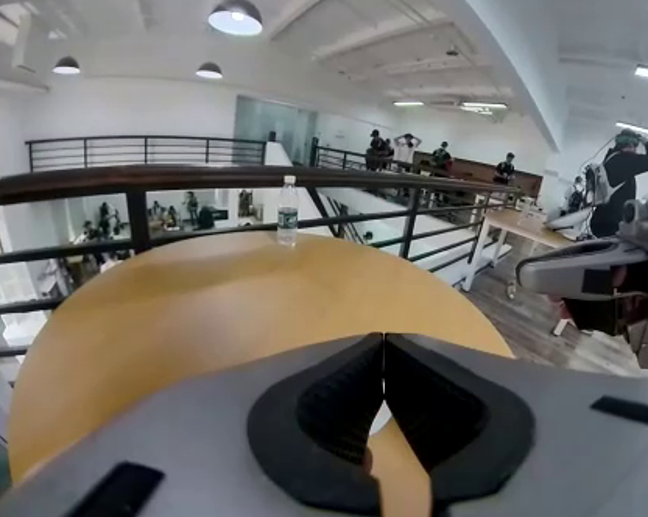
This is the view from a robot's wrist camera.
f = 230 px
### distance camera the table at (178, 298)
The table at (178, 298) sits 52.6 centimetres from the camera.

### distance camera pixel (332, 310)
Pixel (332, 310) sits 54.3 centimetres from the camera.

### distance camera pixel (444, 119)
Pixel (444, 119) sits 523.2 centimetres from the camera.

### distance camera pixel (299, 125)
Pixel (299, 125) sits 622.0 centimetres from the camera.

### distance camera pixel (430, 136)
Pixel (430, 136) sits 564.9 centimetres from the camera.

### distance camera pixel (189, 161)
Pixel (189, 161) sits 516.7 centimetres from the camera.

